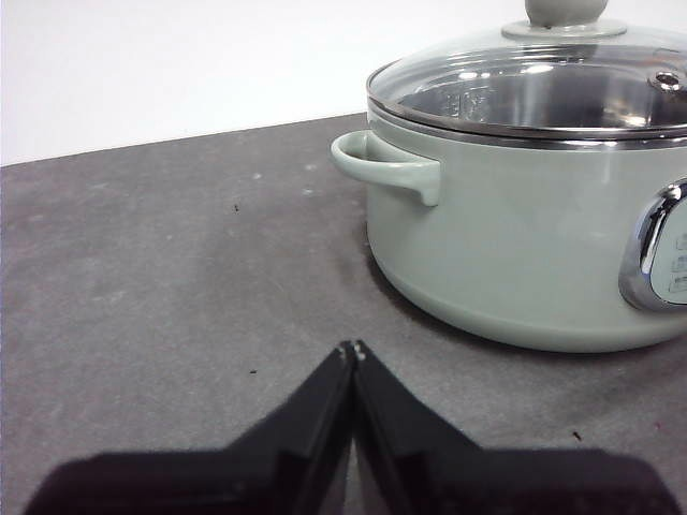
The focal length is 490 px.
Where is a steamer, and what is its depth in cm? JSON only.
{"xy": [515, 237], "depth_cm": 24.0}
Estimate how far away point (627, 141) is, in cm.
20.8
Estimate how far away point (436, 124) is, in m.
0.24
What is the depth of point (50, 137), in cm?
69.4
